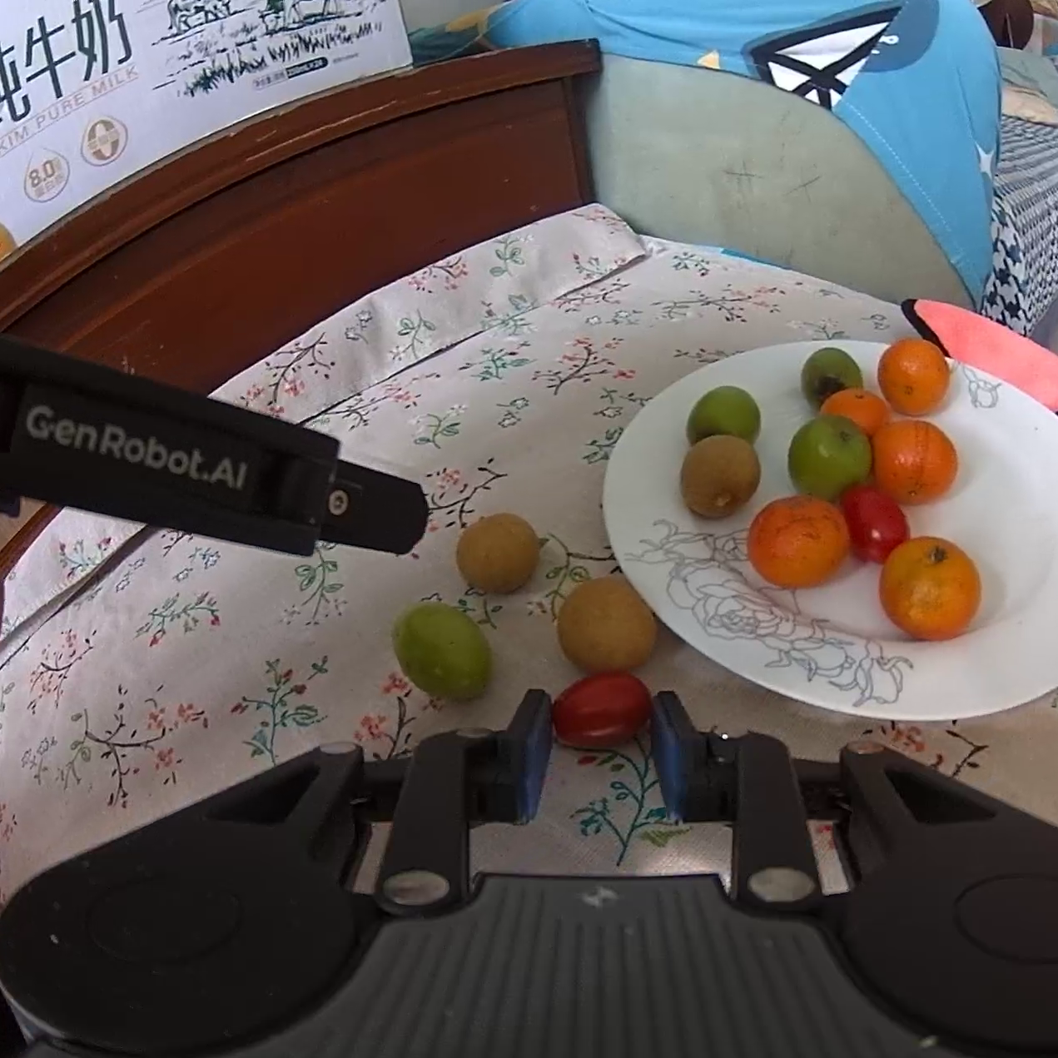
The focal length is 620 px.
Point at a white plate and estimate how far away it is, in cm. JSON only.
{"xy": [1033, 505], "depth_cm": 19.4}
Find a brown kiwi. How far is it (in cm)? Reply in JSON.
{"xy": [719, 475], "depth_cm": 20.6}
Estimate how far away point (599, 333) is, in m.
0.341
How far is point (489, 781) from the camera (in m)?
0.092
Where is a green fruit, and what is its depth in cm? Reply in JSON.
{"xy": [441, 652], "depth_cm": 17.6}
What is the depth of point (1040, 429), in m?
0.212
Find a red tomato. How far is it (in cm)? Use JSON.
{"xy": [598, 712], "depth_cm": 15.1}
